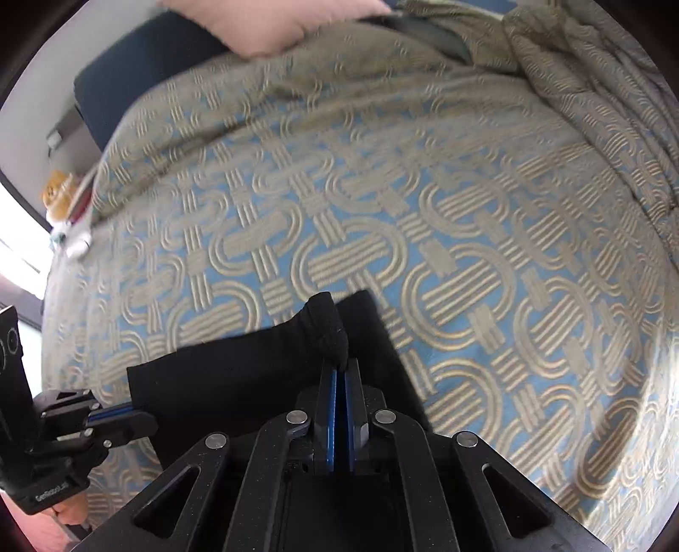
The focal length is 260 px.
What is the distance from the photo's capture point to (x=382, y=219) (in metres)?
0.20

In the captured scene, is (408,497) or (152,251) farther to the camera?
(152,251)

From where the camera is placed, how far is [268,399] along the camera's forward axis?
140 mm

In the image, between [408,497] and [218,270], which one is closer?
[408,497]

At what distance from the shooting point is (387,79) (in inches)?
11.08

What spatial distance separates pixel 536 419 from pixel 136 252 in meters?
0.40

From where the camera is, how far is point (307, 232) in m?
0.21

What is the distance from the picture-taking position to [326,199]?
0.22m

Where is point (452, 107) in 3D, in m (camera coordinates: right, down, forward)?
(0.145, -0.250, 0.252)

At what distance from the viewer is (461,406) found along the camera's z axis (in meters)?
0.14

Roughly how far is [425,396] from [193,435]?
15.2cm

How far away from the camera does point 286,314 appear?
0.591 feet

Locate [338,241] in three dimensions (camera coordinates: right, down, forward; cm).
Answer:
(-0.2, -4.4, 19.8)

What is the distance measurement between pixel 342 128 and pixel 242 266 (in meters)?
0.19

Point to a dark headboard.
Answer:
(140, 63)

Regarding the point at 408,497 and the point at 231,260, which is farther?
the point at 231,260

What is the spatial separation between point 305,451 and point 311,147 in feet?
0.92

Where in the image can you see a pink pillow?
(271, 21)

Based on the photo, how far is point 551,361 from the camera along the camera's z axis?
0.441ft
